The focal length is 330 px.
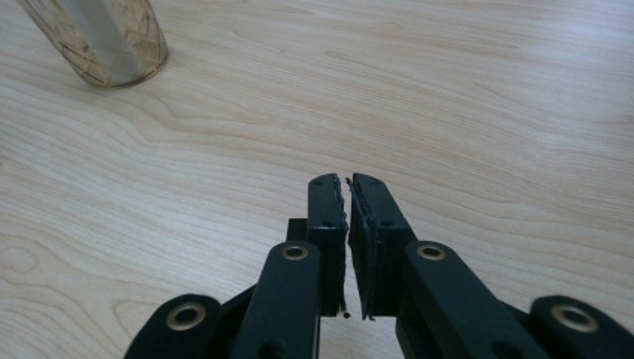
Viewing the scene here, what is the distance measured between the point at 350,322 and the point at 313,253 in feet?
0.30

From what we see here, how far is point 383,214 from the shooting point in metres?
0.08

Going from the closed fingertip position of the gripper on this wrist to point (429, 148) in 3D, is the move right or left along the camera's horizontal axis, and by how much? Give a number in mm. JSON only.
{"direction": "right", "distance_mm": 62}

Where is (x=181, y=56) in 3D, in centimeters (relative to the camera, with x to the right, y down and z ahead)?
(-11.3, -10.3, 27.2)

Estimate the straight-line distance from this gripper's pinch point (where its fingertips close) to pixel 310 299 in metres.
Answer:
0.06

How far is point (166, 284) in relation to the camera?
0.16 metres

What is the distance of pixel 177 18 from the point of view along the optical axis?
0.31 metres

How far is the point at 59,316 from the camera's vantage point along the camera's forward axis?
15.3cm

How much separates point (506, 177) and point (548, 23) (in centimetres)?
18.2

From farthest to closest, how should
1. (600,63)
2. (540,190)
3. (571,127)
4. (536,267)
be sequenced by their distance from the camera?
1. (600,63)
2. (571,127)
3. (540,190)
4. (536,267)

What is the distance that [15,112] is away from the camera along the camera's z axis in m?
0.24

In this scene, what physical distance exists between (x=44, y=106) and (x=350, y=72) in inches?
9.14

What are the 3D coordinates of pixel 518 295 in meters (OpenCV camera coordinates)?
(0.093, 0.054, 0.149)

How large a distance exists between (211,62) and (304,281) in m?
0.25

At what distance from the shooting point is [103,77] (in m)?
0.24

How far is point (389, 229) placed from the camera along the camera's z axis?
7.6cm

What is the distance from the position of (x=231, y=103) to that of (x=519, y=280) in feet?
0.67

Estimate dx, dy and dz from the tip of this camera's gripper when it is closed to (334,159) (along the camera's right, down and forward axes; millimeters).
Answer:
(2, -19, 88)

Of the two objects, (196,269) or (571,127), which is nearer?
(196,269)

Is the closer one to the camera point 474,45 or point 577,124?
point 577,124

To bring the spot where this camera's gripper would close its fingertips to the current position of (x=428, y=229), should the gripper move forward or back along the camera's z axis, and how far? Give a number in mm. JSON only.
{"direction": "forward", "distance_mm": 58}

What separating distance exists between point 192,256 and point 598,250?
20.4 centimetres

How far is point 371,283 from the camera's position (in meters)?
0.08

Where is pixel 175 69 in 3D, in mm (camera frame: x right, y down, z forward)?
(-113, -88, 261)

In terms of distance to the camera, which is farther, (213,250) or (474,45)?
(474,45)

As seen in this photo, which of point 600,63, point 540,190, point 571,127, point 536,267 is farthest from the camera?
point 600,63

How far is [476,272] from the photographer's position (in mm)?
156
